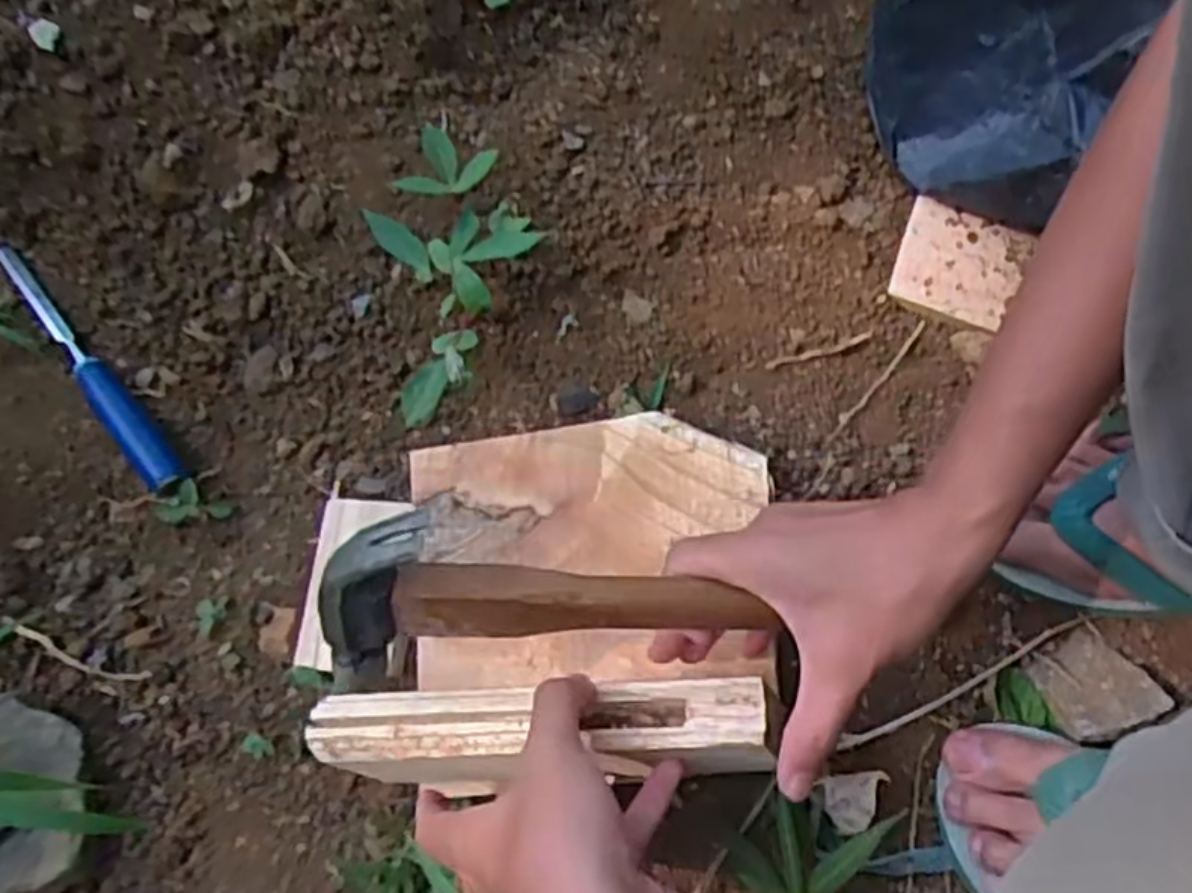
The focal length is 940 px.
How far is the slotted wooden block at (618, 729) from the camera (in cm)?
44.9
